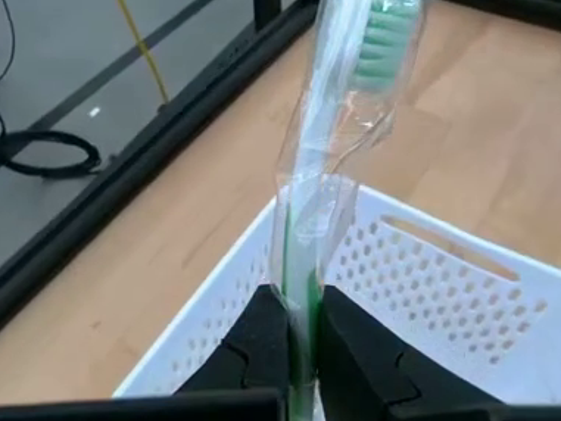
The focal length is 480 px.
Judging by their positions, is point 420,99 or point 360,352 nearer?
point 360,352

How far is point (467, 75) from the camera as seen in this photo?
392 millimetres

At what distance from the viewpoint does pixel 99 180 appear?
312 millimetres

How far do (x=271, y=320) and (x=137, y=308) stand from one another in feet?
0.689

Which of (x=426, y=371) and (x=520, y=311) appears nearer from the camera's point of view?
(x=426, y=371)

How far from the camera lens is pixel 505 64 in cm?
40.0

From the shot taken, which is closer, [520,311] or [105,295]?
[520,311]

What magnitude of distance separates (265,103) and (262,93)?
13 millimetres

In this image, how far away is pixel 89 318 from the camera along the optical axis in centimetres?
27.1

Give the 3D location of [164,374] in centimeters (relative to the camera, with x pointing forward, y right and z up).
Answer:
(18.1, -4.5, -6.4)

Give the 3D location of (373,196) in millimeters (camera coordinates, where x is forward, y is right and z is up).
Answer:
(212, 40, 6)

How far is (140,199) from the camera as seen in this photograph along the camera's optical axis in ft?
1.056

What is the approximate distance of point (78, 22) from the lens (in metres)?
1.997

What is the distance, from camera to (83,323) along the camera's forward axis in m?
0.269

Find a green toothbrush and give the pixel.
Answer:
(349,112)

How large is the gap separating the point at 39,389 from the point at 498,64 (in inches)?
15.99

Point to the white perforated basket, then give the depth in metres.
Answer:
[474,311], 0.223 metres

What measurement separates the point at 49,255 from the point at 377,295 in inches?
7.58

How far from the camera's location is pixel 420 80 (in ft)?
1.278
